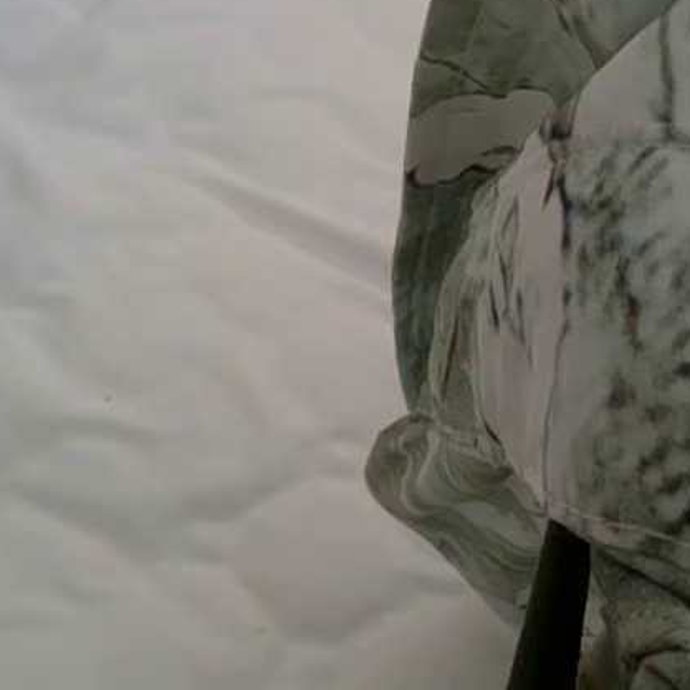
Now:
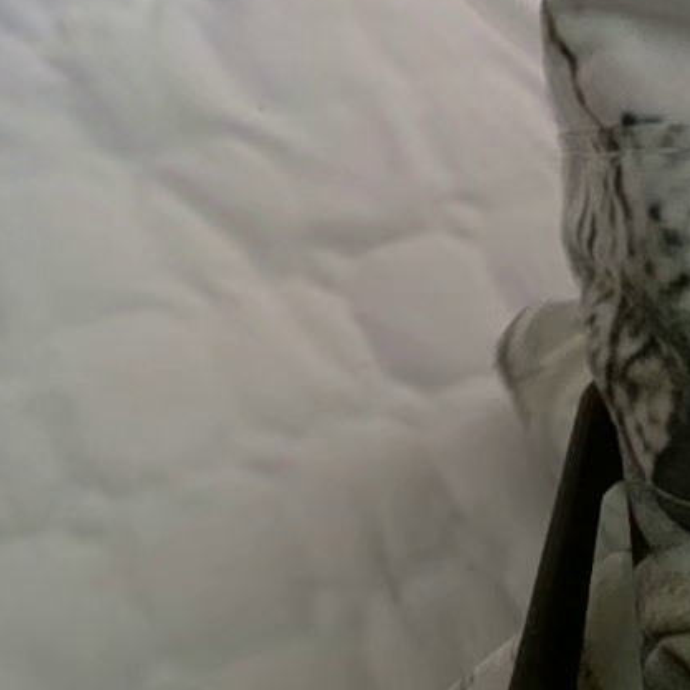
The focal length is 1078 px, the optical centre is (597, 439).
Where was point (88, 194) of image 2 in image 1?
out of view
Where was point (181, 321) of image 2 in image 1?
[47, 633]
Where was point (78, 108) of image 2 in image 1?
out of view
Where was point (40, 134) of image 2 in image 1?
out of view
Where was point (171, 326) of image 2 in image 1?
[36, 641]
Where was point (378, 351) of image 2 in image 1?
[271, 611]
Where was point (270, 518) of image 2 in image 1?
out of view
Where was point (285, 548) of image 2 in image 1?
out of view
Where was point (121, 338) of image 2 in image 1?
out of view
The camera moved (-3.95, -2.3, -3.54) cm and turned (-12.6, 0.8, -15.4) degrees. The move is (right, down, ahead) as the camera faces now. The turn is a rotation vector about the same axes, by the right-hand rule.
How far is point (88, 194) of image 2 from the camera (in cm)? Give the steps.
Match in image 1: out of view, so can't triangulate
Depth by eye ≈ 40.3 cm
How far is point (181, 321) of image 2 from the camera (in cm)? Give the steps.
Match in image 1: (47, 633)
Lens distortion: small
Without the rotation = (47, 633) rotated by (12.6, -0.8, 15.4) degrees = (28, 242)
Parallax in x = 28 - 181 = -153 px
Pixels from centre = 28 - 597 = -569 px
Depth = (focal length × move right - pixels from centre × move ahead) / parallax = (1078 × (-3.95) - (-569) × (-3.54)) / (-153) = (-4258.1 - 2014.26) / (-153) = -6272.36 / (-153) = 41.0 cm
